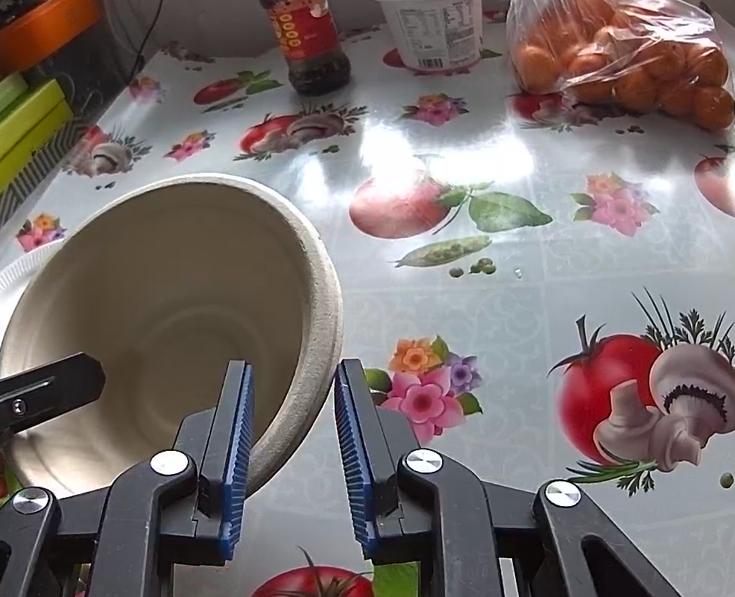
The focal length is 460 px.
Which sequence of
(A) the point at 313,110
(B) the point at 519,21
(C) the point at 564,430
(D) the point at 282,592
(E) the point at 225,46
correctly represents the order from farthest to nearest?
(E) the point at 225,46 > (A) the point at 313,110 > (B) the point at 519,21 > (C) the point at 564,430 > (D) the point at 282,592

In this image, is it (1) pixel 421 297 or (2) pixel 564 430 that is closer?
(2) pixel 564 430

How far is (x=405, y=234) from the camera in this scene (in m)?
0.28

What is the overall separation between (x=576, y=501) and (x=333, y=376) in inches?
2.72

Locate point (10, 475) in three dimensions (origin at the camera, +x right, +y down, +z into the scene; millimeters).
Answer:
(-224, 125, 216)

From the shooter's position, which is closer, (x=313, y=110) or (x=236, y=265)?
(x=236, y=265)

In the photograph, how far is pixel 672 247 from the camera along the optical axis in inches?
8.89

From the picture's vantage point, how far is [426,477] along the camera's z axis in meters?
0.08

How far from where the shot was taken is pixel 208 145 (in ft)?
1.37

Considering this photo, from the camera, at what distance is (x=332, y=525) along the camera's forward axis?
0.18m

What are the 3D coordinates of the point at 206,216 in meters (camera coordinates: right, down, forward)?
(-0.062, -0.031, 0.167)

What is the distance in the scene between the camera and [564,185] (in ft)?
0.90

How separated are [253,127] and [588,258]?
33.3cm

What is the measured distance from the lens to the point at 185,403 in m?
0.17

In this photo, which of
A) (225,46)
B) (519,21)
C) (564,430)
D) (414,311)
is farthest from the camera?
(225,46)

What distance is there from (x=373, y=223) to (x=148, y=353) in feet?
0.54

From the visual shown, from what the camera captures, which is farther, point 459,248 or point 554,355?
point 459,248

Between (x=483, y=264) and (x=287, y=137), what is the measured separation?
0.750ft

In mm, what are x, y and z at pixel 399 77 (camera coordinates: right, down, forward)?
(38, -217, 420)

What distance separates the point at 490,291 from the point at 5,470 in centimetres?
32.4

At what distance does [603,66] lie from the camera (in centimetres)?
29.2

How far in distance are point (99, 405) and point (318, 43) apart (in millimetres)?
377

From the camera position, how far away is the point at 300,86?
1.412 ft
